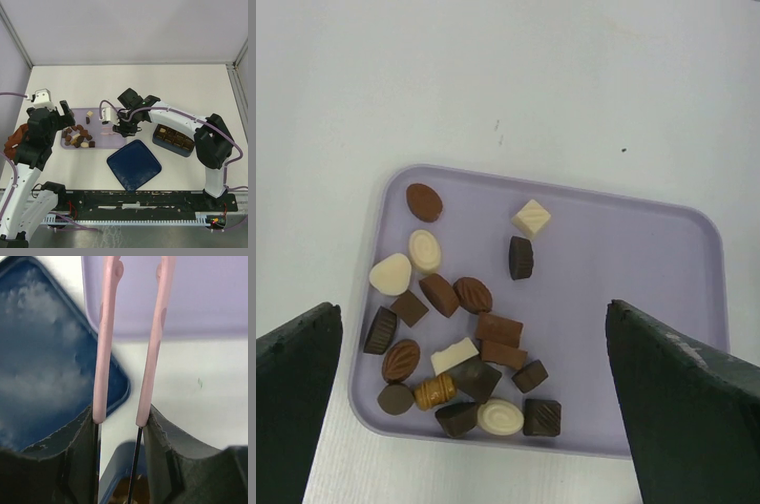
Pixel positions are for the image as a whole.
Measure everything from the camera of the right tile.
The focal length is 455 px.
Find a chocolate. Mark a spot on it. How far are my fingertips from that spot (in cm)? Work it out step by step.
Where the fingertips would meet: pixel (472, 311), depth ≈ 14.9 cm
Chocolate: pixel (439, 291), depth ≈ 35.3 cm
Ahead = object depth - fingertip depth = 35.3 - 14.9 = 20.4 cm
Right of the fingertips ≈ -2.8 cm
Down from the fingertips ≈ 1.0 cm
Straight-line distance = sqrt(ahead^2 + right^2 + down^2) = sqrt(20.4^2 + (-2.8)^2 + 1.0^2) = 20.6 cm
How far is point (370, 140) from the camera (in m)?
0.406
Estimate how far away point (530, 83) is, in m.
0.450
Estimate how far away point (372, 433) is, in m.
0.333
